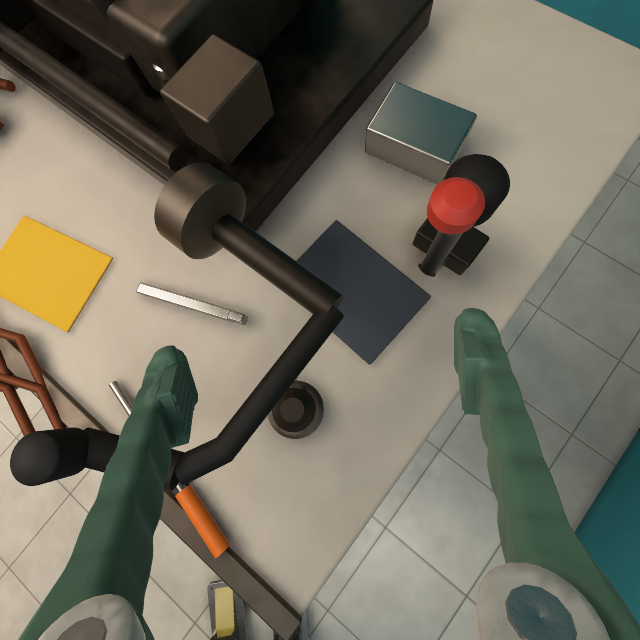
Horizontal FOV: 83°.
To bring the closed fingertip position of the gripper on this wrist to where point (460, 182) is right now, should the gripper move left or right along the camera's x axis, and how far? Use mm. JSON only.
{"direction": "right", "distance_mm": 83}

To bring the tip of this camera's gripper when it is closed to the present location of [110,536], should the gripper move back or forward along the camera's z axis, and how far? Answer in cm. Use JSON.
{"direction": "back", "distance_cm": 9.1}

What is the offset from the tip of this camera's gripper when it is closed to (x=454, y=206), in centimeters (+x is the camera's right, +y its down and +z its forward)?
(7.8, -8.4, 3.6)

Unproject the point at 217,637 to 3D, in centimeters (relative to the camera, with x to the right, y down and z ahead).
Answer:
(-30.3, 93.9, 107.2)

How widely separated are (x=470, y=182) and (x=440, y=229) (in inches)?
1.22

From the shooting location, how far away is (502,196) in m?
0.25

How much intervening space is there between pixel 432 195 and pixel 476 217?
0.03m

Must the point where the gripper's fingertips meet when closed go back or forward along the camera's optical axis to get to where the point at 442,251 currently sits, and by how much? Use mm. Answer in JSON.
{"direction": "forward", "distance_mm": 213}

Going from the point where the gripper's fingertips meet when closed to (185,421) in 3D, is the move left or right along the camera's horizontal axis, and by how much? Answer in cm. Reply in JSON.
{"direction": "left", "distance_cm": 5.5}

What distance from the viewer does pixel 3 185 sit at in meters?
0.61

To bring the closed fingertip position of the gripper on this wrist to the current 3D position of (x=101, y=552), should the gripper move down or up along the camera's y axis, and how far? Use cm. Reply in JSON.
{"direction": "down", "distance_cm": 3.4}

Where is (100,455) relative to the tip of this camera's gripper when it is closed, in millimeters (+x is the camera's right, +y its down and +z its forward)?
(-204, 108, 161)

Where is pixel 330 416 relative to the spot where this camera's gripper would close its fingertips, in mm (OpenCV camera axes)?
(14, 111, 310)

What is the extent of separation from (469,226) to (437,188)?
3.0 cm

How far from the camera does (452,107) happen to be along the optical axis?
50.5 centimetres

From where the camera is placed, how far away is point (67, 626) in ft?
0.21

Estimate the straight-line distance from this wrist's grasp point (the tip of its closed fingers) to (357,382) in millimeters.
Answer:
327

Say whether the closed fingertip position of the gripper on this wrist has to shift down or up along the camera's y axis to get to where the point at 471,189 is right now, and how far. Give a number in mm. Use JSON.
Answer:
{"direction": "up", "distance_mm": 94}

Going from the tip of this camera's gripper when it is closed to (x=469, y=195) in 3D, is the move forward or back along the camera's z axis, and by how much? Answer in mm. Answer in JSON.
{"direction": "forward", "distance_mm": 36}

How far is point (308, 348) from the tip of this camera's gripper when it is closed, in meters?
0.19
